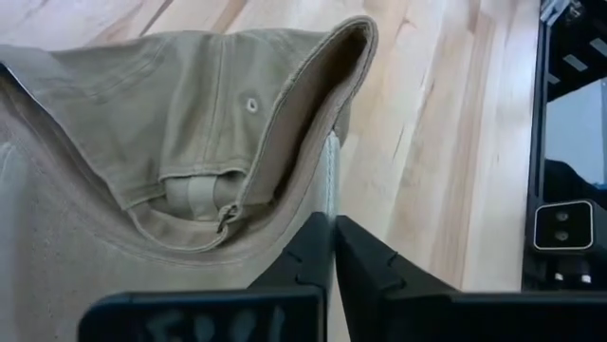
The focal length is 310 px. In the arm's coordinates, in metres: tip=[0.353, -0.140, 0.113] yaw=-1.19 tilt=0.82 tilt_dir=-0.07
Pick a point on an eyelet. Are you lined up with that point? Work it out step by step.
Eyelet: pixel (252, 103)
Spot straight below the gripper: (264, 253)
Offset right in the picture ~ -0.017 m
Offset up in the picture ~ 0.091 m
Picture right, in the arm's axes = (cos(yaw), sin(yaw)) = (cos(-1.19), sin(-1.19)) = (0.372, -0.928)
Picture up, in the arm's axes = (-sin(yaw), cos(yaw)) = (0.928, 0.372)
Move = offset right * picture right + offset up * picture up = -0.017 * (0.372, -0.928) + 0.091 * (0.928, 0.372) = (0.078, 0.050) m
Target = tip + move = (0.353, -0.140) + (0.078, 0.050) = (0.431, -0.090) m
Length of the move = sqrt(0.078**2 + 0.050**2) = 0.093 m
Lined up (within 0.02 m)? 0.093 >= 0.02, so no
